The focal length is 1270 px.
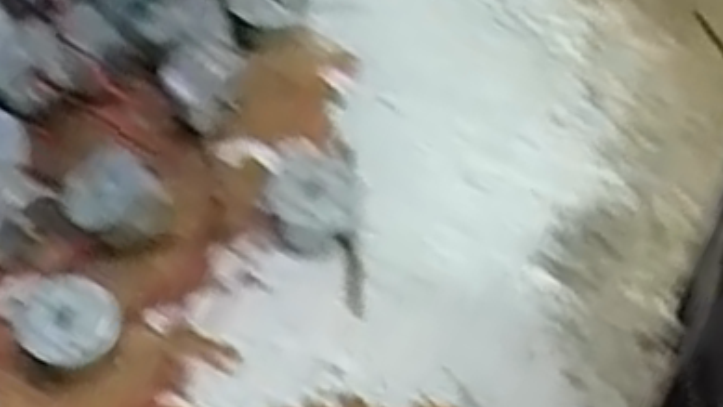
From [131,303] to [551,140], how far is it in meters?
0.12

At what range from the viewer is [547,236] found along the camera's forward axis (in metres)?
0.34

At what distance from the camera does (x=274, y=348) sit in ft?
1.05

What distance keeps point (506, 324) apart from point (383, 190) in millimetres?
51

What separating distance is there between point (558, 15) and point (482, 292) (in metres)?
0.10

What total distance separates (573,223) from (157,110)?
119 mm

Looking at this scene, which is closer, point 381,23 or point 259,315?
point 259,315

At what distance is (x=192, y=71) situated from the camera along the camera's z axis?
346mm

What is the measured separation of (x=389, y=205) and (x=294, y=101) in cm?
4.4

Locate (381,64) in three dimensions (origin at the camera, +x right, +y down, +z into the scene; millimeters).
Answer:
(6, -40, 370)

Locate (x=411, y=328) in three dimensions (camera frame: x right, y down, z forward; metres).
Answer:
(0.013, 0.032, 0.326)

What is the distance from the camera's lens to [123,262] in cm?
33.0

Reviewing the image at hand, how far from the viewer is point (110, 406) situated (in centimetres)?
31.2

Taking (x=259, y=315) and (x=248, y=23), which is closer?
(x=259, y=315)

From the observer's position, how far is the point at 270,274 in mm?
332

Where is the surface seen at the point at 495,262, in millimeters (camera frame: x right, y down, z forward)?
(35, 16, 335)

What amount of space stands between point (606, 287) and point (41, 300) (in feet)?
0.47

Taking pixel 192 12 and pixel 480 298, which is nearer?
pixel 480 298

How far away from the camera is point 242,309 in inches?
12.84

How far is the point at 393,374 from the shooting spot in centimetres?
31.8

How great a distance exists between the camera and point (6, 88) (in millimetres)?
342
